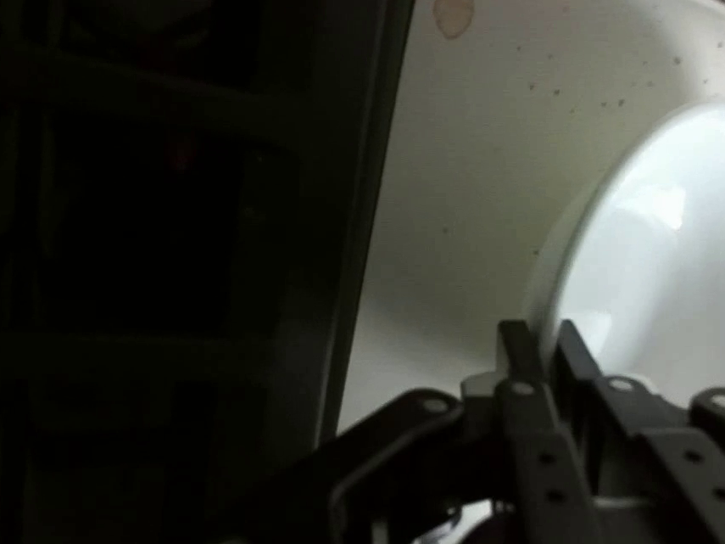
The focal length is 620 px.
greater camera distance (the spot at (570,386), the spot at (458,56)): The spot at (458,56)
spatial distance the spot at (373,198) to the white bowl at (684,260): 117 millimetres
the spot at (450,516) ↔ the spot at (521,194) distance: 111 millimetres
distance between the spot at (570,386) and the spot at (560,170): 90 millimetres
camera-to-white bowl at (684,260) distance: 212 millimetres
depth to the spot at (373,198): 180 millimetres
